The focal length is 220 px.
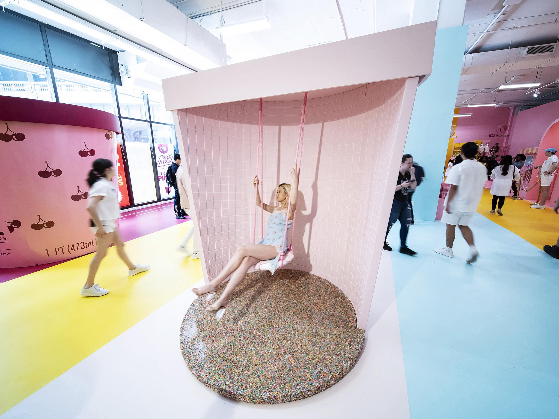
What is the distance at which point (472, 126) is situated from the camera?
12594 mm

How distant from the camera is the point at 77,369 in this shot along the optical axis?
63.9 inches

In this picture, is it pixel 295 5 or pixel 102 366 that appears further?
pixel 295 5

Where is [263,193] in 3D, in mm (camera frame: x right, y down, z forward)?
(-193, -193, 2750)

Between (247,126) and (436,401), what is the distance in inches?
108

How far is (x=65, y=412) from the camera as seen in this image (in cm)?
136

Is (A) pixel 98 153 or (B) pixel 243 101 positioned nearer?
(B) pixel 243 101

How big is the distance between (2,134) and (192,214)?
106 inches

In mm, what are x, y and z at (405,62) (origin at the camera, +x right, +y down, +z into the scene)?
(733, -858, 1306)

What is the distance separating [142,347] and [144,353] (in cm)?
8

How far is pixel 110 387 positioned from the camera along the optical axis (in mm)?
1489

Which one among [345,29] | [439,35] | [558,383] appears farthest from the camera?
[345,29]

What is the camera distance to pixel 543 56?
647 centimetres

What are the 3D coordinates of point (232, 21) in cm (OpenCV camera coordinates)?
(-116, -463, 549)

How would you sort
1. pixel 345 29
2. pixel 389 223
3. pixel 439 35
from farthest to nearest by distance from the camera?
1. pixel 345 29
2. pixel 439 35
3. pixel 389 223

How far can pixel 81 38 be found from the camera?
16.6 ft

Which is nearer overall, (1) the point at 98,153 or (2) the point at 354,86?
(2) the point at 354,86

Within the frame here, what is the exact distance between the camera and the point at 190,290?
257cm

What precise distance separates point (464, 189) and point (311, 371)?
2944 millimetres

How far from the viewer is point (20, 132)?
280cm

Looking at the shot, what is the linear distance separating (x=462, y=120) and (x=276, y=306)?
1612cm

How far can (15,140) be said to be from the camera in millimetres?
2787

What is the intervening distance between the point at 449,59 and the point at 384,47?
4.44m
